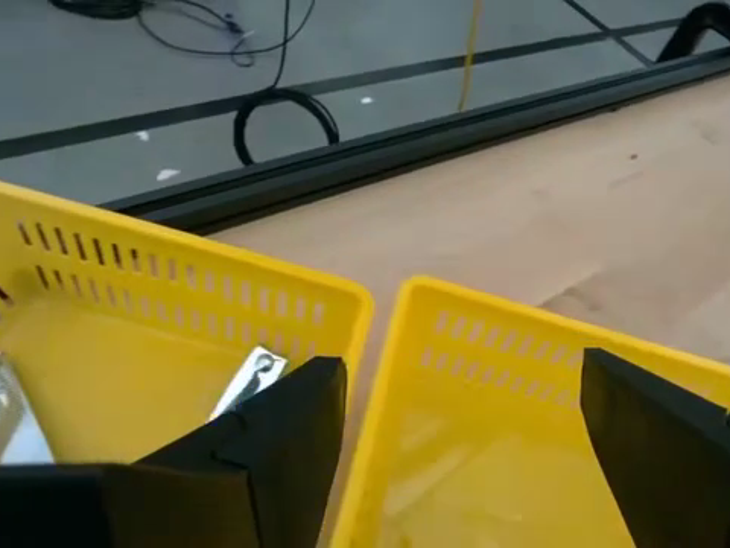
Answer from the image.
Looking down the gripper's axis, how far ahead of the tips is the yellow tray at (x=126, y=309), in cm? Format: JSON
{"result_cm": 8.8}
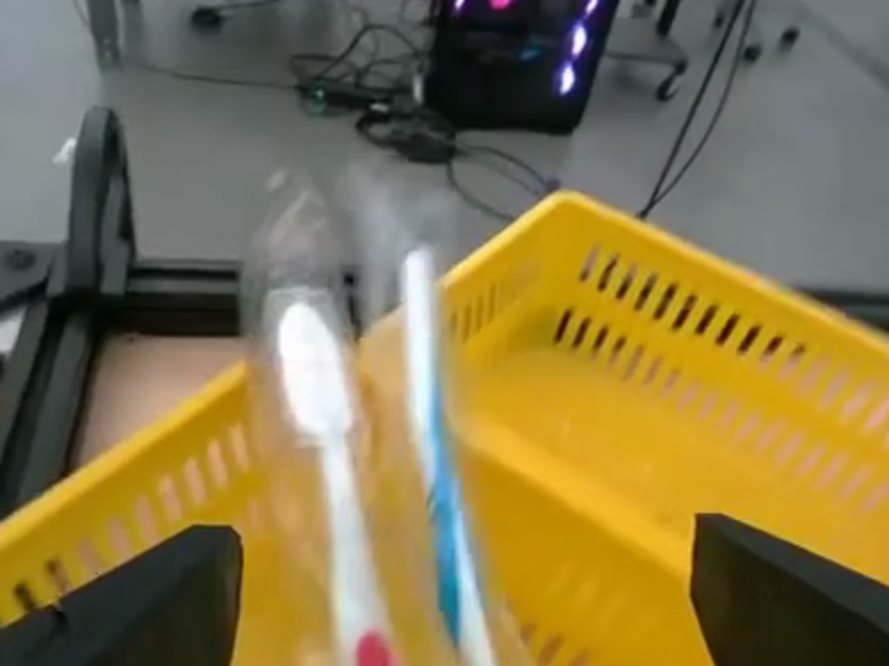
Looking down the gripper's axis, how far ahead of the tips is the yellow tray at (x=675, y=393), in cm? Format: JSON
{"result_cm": 14.2}
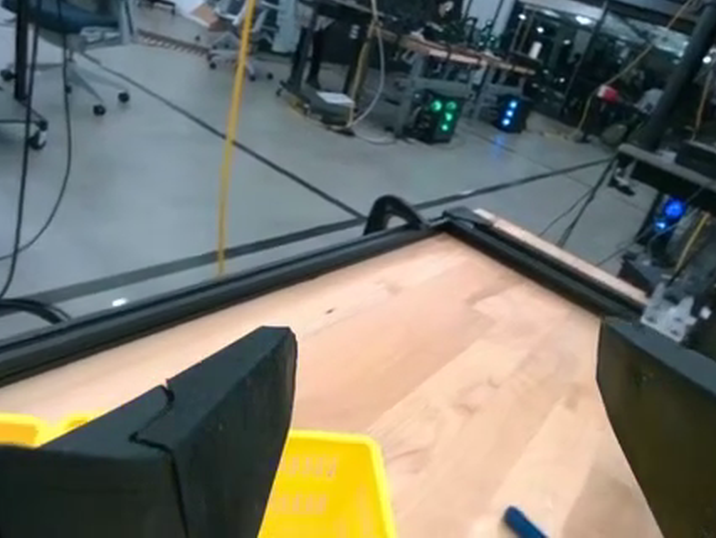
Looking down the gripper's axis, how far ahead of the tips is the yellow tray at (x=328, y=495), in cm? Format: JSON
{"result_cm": 13.0}
